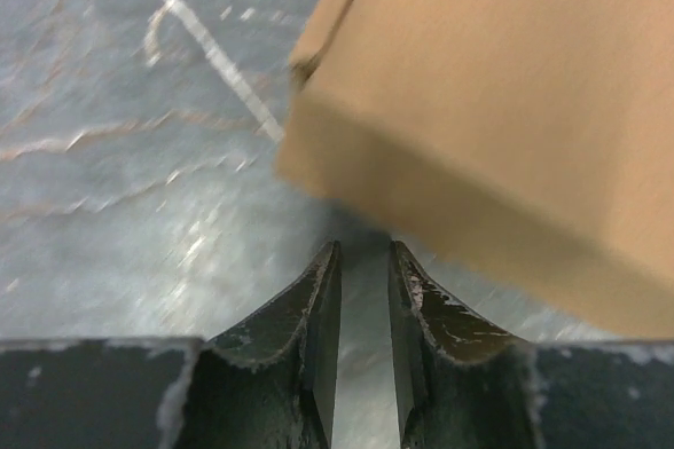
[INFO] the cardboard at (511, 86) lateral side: Right.
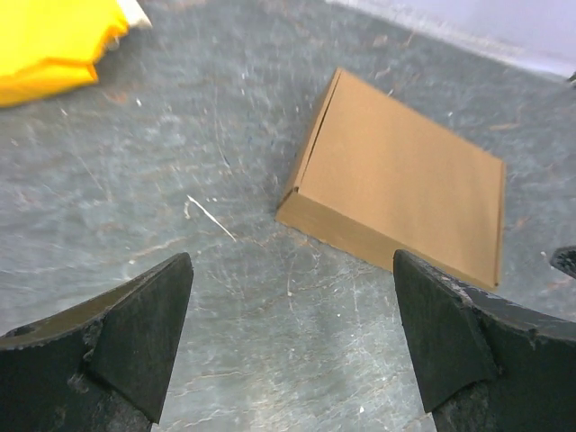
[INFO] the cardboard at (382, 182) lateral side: Right.
